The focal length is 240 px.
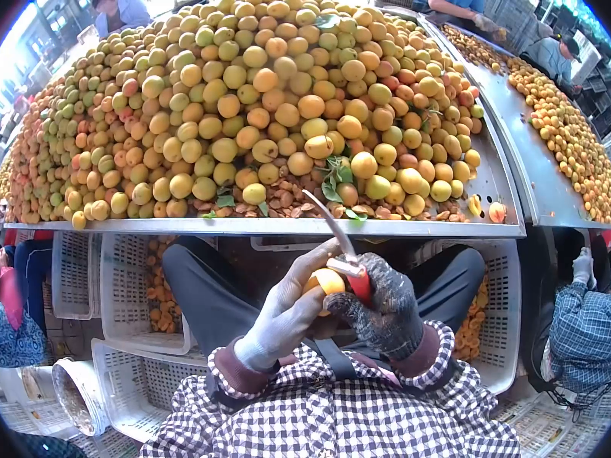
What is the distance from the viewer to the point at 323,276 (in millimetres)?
222

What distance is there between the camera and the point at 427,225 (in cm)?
37.2

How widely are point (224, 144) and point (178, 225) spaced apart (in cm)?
16.3

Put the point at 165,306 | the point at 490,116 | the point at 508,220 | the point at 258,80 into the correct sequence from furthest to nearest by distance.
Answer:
1. the point at 165,306
2. the point at 490,116
3. the point at 508,220
4. the point at 258,80

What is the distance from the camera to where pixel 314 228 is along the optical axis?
14.46 inches

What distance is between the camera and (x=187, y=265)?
1.167 ft

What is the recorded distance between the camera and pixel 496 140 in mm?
436

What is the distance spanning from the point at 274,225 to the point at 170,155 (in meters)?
0.249

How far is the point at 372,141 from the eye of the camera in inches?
17.09

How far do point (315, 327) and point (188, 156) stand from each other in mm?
349

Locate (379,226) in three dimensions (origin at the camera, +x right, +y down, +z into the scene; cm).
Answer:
(12.2, -0.4, 37.1)

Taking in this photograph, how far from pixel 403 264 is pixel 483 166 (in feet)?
1.471

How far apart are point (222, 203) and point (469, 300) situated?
1.590 ft

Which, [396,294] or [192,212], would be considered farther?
[192,212]

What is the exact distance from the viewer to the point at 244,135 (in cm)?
37.5

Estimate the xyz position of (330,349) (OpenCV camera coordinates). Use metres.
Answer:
(0.041, 0.201, 0.354)

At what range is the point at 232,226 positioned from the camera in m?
0.375

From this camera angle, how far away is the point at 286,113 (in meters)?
0.386

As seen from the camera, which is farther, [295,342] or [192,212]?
[192,212]

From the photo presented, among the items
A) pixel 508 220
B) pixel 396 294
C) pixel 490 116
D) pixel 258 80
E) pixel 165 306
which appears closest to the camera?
pixel 396 294

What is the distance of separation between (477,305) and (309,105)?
793 mm

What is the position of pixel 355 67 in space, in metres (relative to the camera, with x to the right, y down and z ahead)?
(0.097, -0.320, 0.375)

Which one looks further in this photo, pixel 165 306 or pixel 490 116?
pixel 165 306
